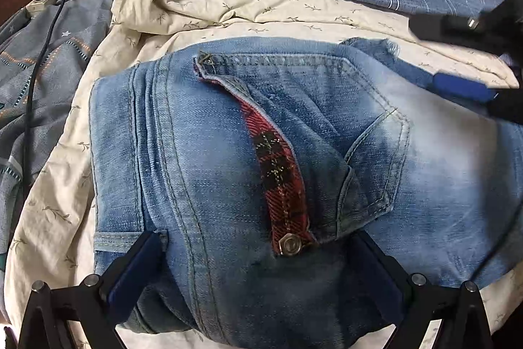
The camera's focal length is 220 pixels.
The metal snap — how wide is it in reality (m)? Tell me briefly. About 0.011 metres, judging by the image.
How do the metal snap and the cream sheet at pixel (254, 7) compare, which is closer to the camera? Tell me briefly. The metal snap is closest.
